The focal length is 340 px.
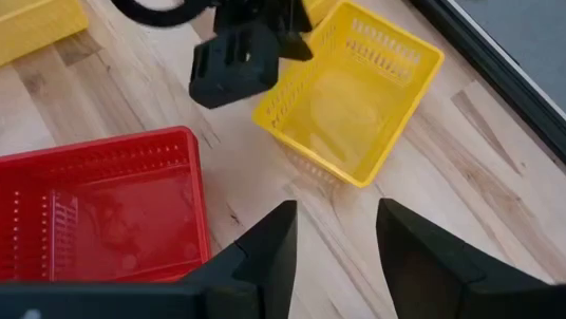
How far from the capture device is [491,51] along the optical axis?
13.93 inches

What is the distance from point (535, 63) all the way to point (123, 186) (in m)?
1.58

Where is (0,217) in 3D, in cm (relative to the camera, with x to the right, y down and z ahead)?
(-20.5, 4.2, 26.4)

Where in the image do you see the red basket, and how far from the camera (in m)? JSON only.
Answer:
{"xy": [92, 207], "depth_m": 0.318}

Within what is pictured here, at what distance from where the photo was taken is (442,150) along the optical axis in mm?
339

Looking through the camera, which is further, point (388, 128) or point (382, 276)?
point (388, 128)

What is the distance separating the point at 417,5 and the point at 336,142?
7.75 inches

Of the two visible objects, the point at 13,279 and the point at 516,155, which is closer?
the point at 13,279

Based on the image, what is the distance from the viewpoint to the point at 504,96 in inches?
13.84

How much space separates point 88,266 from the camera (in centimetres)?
30.3

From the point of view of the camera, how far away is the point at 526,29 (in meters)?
1.37

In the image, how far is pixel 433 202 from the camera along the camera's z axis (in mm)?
323

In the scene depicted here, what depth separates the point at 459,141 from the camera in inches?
13.42

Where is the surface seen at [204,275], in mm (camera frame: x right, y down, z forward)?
(-14, 21, 64)

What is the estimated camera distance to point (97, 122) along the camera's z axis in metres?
0.35

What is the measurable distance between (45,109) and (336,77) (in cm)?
29.6

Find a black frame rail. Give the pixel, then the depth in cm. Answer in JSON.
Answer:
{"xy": [501, 74], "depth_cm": 34.9}

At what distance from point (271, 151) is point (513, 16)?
1.57m
